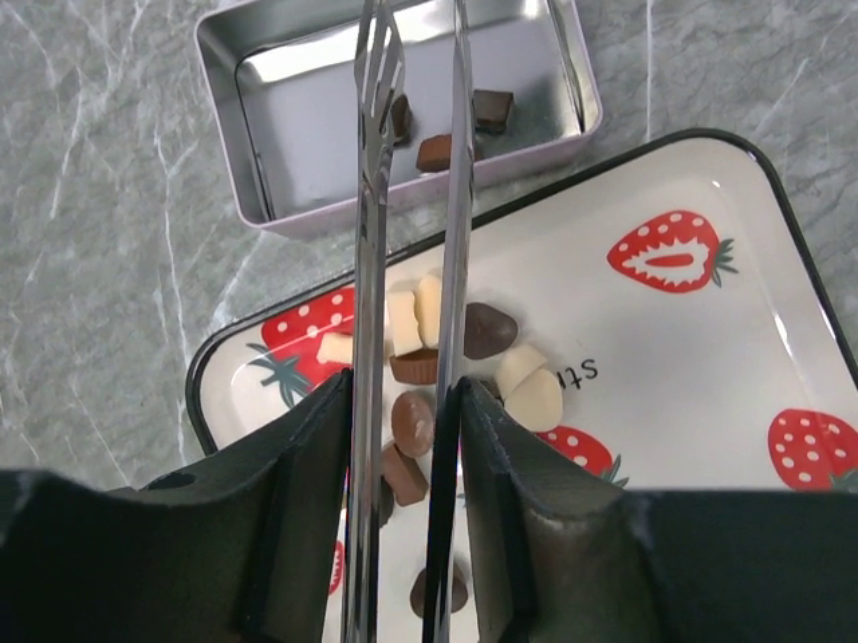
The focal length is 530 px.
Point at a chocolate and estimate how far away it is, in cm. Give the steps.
Position in the image: (489, 328)
Opposite edges: (491, 306), (491, 355)
Size in the image = 355 − 306 = 49 px
Actual size ≈ 2.7 cm
Distance from the camera = focal length × actual size ÷ size in the image = 530 × 2.7 ÷ 49 = 29.2 cm
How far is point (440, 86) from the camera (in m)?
0.306
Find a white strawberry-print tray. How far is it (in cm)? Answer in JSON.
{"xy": [660, 277], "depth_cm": 29.5}
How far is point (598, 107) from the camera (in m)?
0.260
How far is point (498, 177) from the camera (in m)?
0.293
